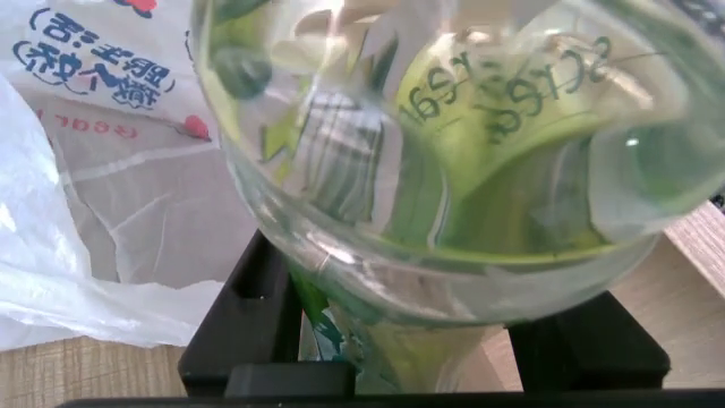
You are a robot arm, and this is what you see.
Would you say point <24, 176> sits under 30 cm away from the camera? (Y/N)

Y

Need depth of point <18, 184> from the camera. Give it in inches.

Around 4.9 in.

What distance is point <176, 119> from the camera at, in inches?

That's 13.2 in.

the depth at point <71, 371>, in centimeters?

19.5 cm, roughly.

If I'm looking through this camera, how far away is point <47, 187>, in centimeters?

Approximately 13.3 cm.

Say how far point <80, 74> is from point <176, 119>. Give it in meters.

That's roughly 0.075 m.

